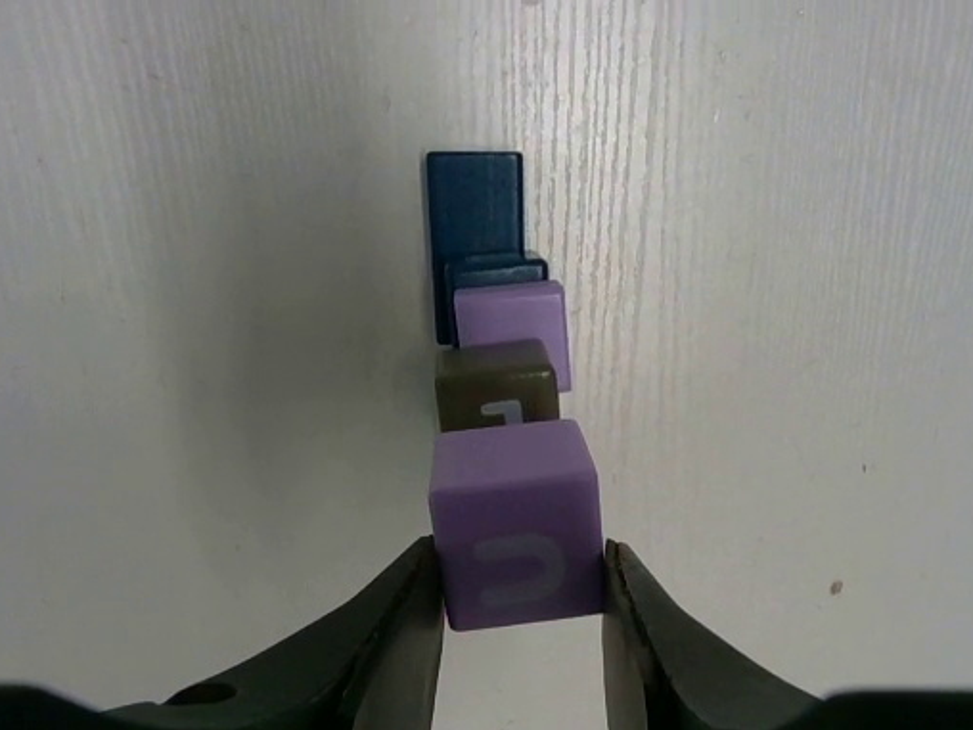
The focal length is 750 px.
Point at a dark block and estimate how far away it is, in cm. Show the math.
Pixel: (474, 190)
Edge pixels: (432, 248), (522, 245)
Size in the image = sqrt((522 - 432)**2 + (248 - 245)**2) = 90 px
Actual size ~ 2.8 cm
Distance from the camera = focal length * actual size / size in the image = 750 * 2.8 / 90 = 23.3 cm
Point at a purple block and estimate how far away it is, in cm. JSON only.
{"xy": [512, 487], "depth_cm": 12.9}
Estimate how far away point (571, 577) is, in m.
0.136
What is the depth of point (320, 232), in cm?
24.4
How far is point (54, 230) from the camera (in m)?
0.234
